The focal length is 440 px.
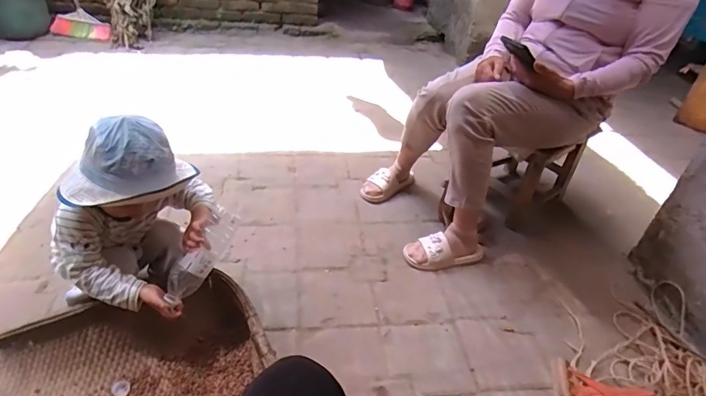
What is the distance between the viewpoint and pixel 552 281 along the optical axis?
1.365m

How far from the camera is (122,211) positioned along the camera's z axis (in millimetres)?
934

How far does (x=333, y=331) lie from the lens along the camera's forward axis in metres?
1.116

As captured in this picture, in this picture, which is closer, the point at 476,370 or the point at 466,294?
the point at 476,370

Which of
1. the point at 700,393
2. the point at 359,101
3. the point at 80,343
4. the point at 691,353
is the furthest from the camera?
the point at 359,101

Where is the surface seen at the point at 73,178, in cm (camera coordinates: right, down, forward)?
(-51.8, -3.6, 82.0)

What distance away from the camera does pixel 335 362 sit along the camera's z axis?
3.398 ft

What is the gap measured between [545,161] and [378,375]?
34.07 inches

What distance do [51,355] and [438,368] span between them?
86.3 centimetres

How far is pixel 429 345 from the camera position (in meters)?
1.103

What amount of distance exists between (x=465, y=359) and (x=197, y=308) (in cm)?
65.9

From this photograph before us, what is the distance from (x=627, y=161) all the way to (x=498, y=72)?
1.284 metres

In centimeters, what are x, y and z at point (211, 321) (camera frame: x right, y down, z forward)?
(-33.1, 29.0, 101.9)

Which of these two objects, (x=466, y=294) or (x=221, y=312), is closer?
(x=221, y=312)

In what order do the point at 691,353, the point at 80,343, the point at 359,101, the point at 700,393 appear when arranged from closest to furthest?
the point at 80,343 < the point at 700,393 < the point at 691,353 < the point at 359,101

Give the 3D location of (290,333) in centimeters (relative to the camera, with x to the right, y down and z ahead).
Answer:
(-15.8, 34.2, 109.6)

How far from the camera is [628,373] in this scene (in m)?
1.099

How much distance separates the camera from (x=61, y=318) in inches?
37.24

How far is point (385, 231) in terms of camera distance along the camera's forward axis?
1.463 metres

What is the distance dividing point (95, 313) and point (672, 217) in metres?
1.546

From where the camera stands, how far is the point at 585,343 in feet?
3.823

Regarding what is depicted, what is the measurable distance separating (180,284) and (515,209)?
1.094 m

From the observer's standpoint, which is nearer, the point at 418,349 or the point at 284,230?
the point at 418,349
